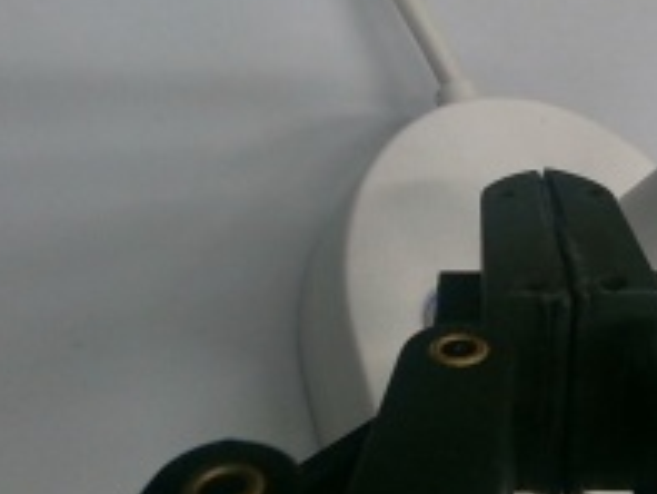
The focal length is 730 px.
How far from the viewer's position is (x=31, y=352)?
14.0cm

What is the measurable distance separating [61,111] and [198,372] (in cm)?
6.1

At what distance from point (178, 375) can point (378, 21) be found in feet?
0.357

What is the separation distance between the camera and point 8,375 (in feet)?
0.451

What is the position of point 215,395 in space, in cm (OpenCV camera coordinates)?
(-2.0, 2.8, 14.6)

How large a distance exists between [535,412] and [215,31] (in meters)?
0.134

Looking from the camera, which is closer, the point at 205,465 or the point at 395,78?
the point at 205,465

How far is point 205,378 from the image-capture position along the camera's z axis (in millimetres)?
146

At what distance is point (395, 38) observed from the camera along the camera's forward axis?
19.7cm

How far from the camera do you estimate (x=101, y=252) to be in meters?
0.151

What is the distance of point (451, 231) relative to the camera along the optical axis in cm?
14.0

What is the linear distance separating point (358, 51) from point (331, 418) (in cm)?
9.8

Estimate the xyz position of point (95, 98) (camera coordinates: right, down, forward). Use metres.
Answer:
(-0.048, -0.032, 0.163)

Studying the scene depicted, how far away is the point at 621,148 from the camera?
164 millimetres

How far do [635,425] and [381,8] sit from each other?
15.5cm

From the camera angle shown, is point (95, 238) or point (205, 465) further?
point (95, 238)

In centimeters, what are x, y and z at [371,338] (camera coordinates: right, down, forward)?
(0.8, 1.6, 12.6)

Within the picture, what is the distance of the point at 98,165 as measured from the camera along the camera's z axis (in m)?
0.157

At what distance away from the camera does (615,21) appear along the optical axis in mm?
235

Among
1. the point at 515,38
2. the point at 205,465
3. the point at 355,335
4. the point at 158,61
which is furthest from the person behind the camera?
the point at 515,38

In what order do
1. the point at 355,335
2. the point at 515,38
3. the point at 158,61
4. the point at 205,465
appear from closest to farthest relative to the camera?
1. the point at 205,465
2. the point at 355,335
3. the point at 158,61
4. the point at 515,38

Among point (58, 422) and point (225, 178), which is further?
point (225, 178)

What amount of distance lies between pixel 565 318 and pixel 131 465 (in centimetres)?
9.2
